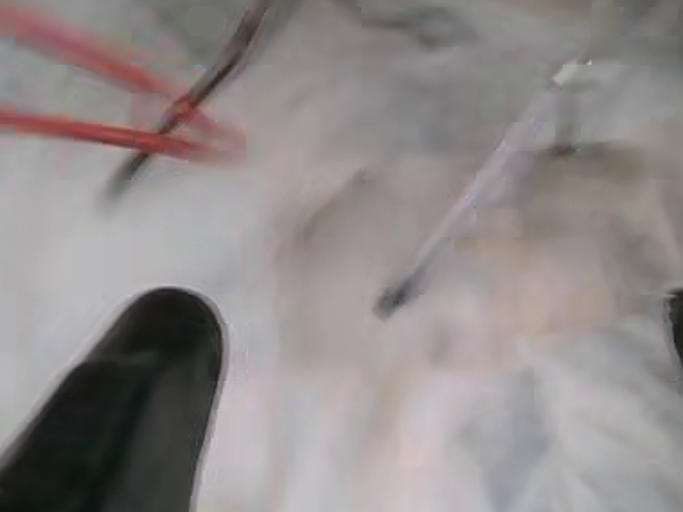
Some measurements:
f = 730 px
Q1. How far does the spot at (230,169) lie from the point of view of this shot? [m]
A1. 1.011m

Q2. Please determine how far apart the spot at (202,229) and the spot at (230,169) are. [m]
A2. 0.104m

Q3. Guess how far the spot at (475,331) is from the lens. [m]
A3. 0.969m

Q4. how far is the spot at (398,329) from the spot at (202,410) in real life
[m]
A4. 0.862m

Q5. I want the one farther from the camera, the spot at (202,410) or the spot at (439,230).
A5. the spot at (439,230)

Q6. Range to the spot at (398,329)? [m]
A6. 0.947m

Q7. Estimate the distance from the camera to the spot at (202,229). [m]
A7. 0.956m

